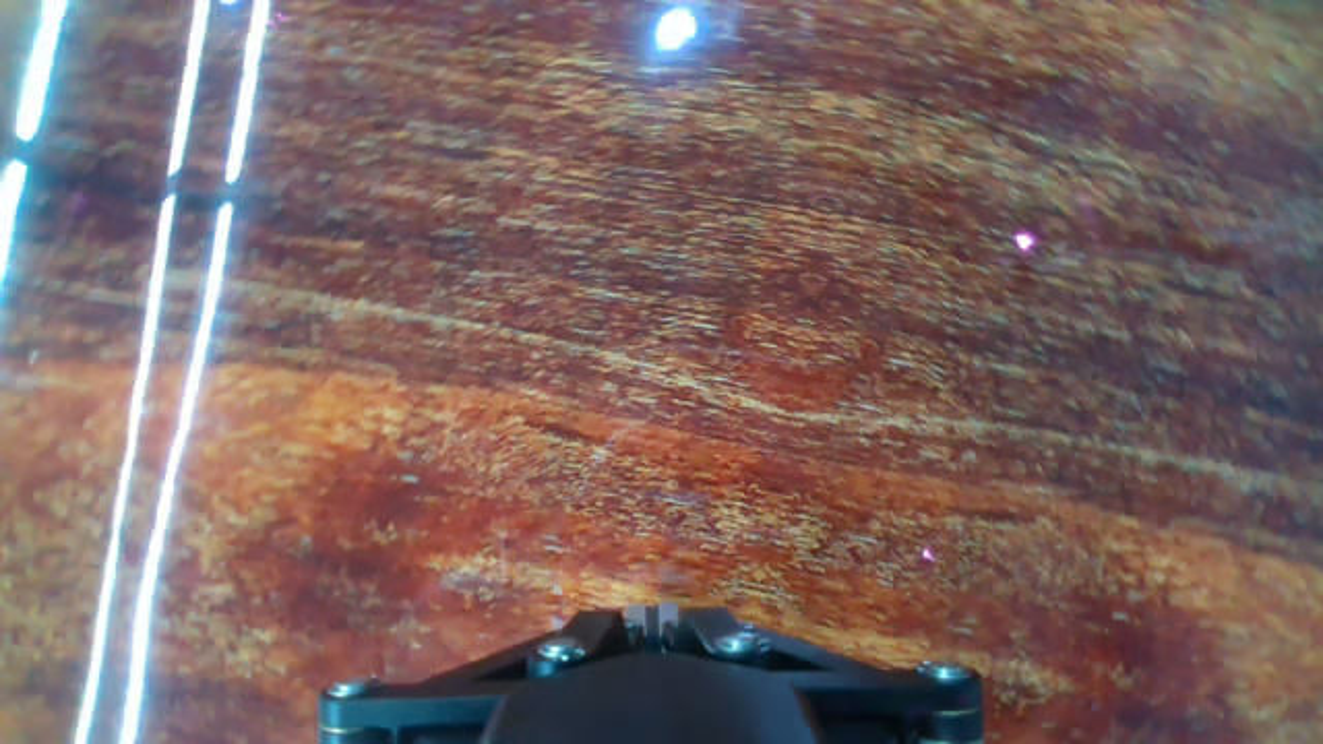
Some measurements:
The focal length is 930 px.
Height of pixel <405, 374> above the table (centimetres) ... 0.0
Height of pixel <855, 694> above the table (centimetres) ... 15.5
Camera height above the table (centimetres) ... 26.9
